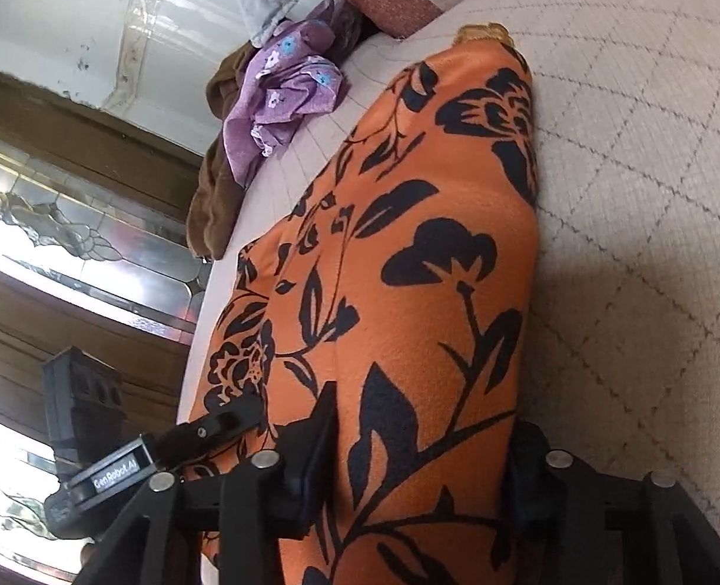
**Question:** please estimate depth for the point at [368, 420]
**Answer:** Looks like 0.083m.

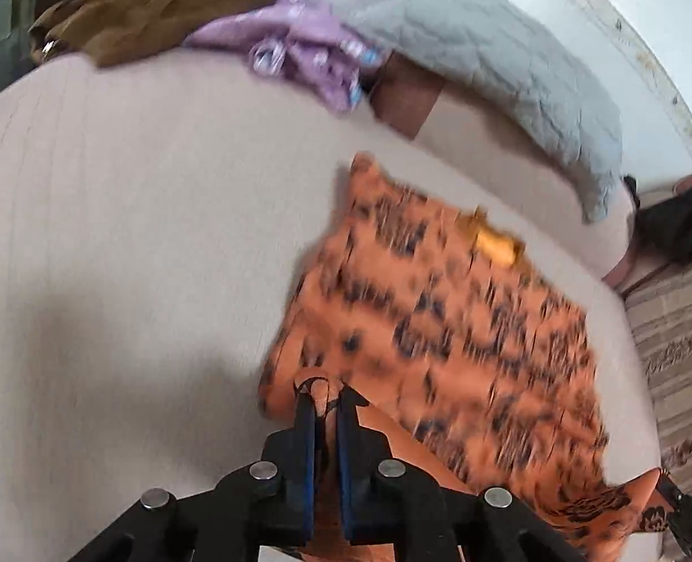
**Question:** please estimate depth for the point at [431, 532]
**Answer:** Looks like 0.051m.

